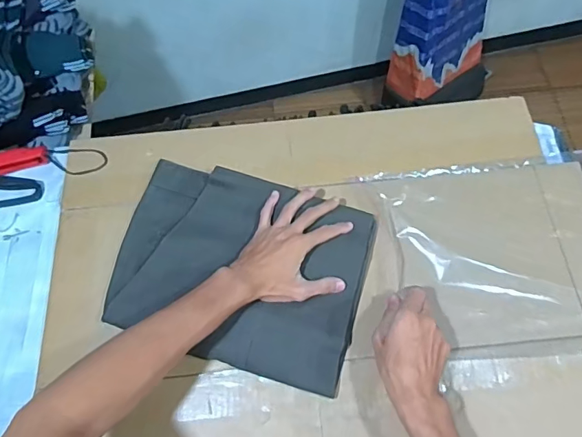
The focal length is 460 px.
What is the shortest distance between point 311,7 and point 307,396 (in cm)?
153.1

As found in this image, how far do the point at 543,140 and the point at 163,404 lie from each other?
2.216 ft

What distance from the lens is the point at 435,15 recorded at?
1.45 meters

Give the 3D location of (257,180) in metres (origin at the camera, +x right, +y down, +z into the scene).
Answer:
(-0.049, -0.057, 0.680)

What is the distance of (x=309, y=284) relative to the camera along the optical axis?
0.60 meters

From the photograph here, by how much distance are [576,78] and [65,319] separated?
213.5cm

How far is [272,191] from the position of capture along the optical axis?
664mm

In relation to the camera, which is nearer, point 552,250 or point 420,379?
point 420,379

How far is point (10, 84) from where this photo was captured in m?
0.82

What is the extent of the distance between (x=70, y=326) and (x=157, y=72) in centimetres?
139.6

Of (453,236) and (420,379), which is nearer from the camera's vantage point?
(420,379)

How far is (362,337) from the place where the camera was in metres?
0.61

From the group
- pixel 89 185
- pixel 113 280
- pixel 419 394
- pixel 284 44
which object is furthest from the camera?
pixel 284 44

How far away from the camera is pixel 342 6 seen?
1.71m

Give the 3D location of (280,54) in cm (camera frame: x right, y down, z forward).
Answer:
(-4.2, -66.2, 183.3)

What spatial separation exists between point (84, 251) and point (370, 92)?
154.1cm

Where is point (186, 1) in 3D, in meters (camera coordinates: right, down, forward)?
(-0.382, -0.795, 1.657)

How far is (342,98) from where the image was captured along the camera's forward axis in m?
1.94

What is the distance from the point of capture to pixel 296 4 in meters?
1.71

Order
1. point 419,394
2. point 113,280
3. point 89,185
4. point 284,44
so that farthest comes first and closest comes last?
point 284,44, point 89,185, point 113,280, point 419,394

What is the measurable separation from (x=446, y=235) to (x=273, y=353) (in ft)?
0.97

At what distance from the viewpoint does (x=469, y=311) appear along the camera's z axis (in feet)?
2.03

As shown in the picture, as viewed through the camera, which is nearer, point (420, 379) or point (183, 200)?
point (420, 379)
